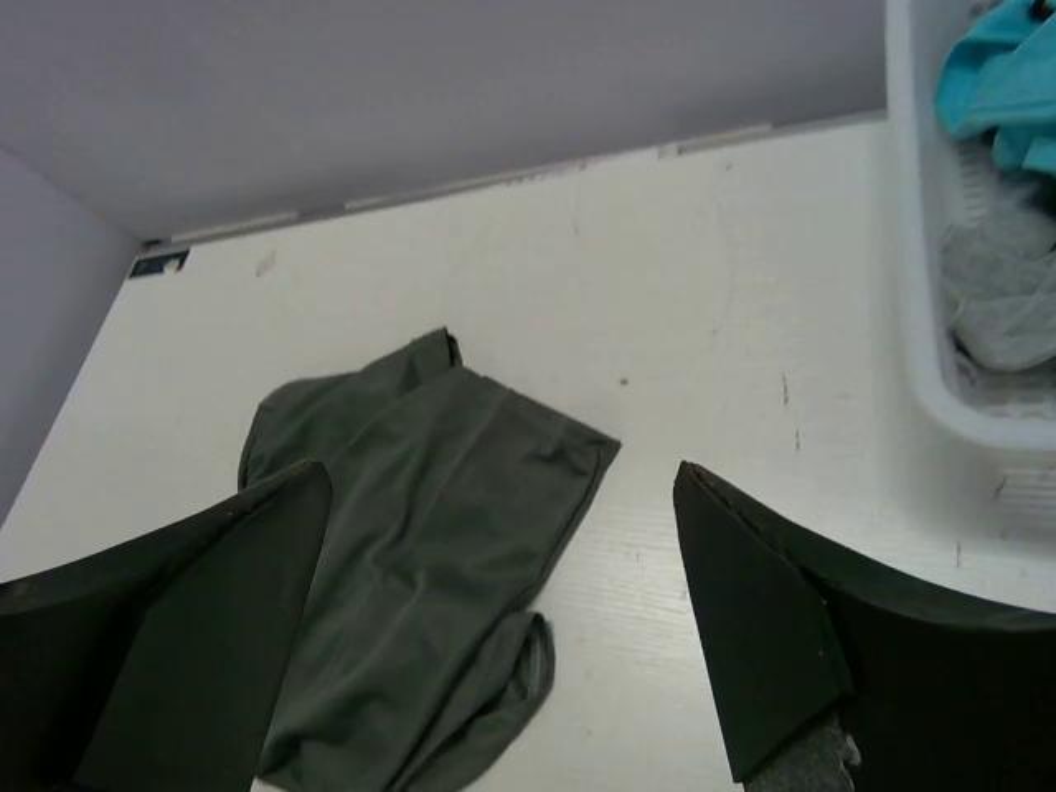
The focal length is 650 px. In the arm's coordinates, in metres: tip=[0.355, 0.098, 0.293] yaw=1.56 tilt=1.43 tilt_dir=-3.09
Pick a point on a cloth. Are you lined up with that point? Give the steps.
Cloth: at (419, 669)
Spot straight below the gripper: (714, 658)
Offset right in the image ≈ -0.188 m
Offset up in the image ≈ 0.003 m
Image right, in the arm's axes = (cos(yaw), sin(yaw)) = (cos(1.56), sin(1.56)) = (0.011, 1.000)
Image up, in the arm's axes = (-sin(yaw), cos(yaw)) = (-1.000, 0.011)
Move = offset right × image right + offset up × image up = -0.188 × (0.011, 1.000) + 0.003 × (-1.000, 0.011) = (-0.005, -0.188) m
Goal = tip + move = (0.355, 0.098) + (-0.005, -0.188) = (0.350, -0.090) m
Distance to move = √((-0.005)² + (-0.188)²) = 0.188 m
Lined up (within 0.02 m)? 0.188 ≥ 0.02, so no
